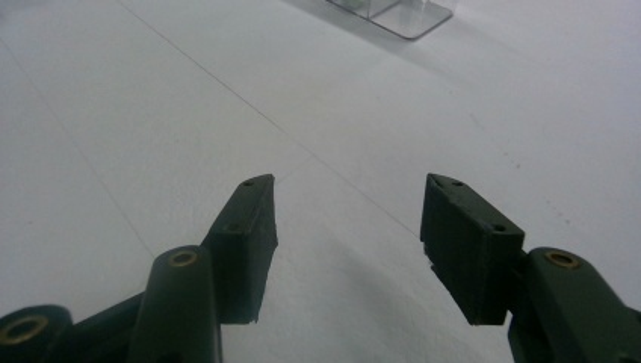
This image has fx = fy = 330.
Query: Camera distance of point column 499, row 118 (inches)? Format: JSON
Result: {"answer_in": 7.5}
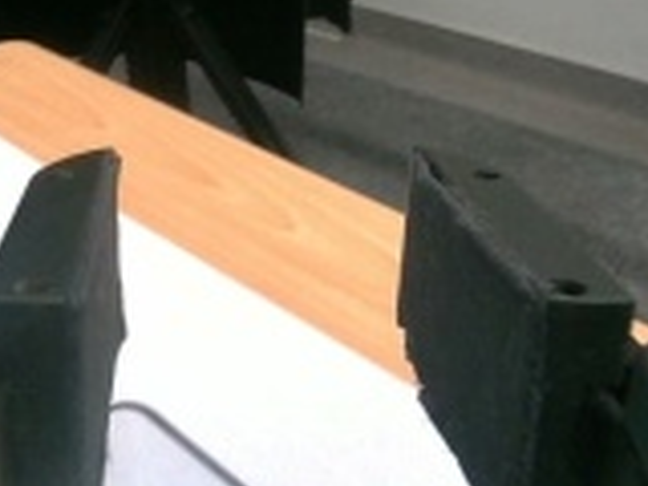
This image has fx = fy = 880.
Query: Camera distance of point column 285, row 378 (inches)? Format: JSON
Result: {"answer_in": 12.7}
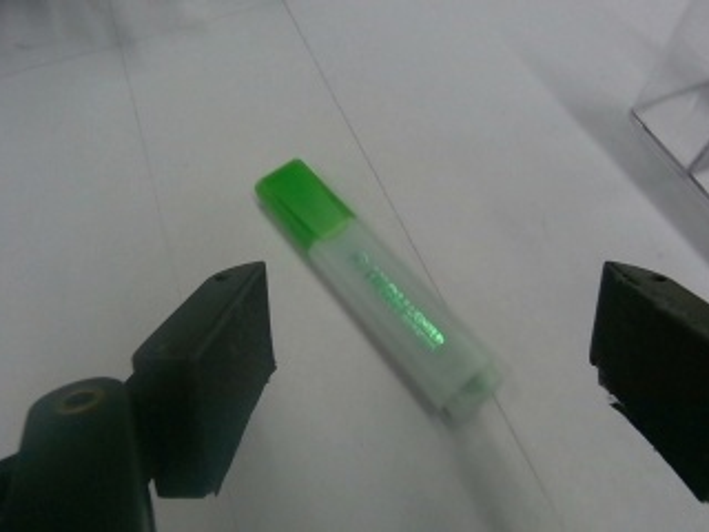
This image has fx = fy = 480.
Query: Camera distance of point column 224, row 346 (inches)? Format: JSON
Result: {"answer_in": 3.1}
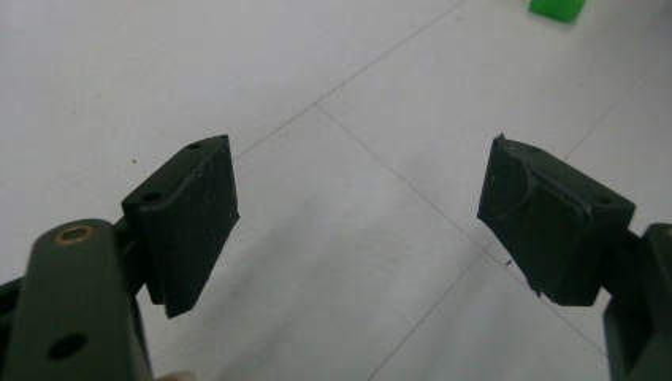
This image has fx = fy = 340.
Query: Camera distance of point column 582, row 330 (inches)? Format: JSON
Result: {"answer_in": 4.3}
